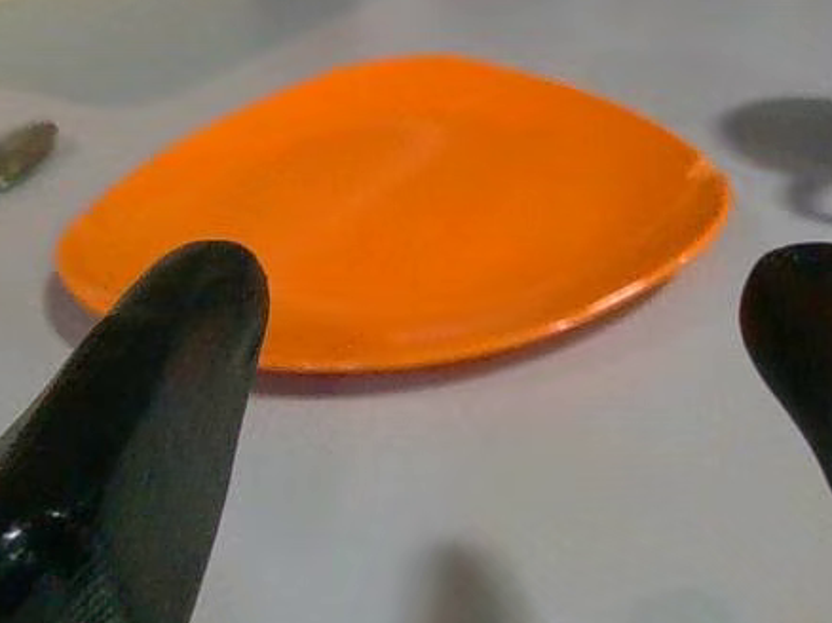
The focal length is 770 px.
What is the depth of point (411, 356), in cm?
19.7
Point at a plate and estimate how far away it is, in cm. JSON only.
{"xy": [399, 204], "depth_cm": 28.6}
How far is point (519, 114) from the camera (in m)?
0.336
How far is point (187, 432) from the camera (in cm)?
7.4
